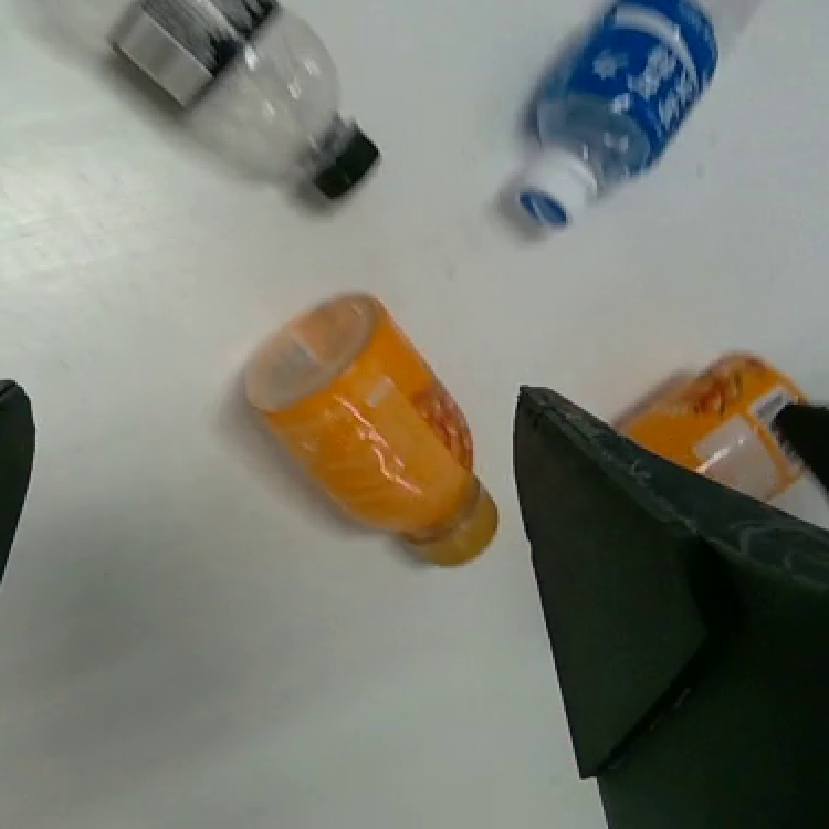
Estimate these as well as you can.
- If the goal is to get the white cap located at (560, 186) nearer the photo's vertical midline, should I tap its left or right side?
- Right
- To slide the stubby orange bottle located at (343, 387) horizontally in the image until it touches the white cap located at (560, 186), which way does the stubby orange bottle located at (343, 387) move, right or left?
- Right
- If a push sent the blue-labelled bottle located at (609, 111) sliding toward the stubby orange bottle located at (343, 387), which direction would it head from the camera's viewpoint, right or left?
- Left
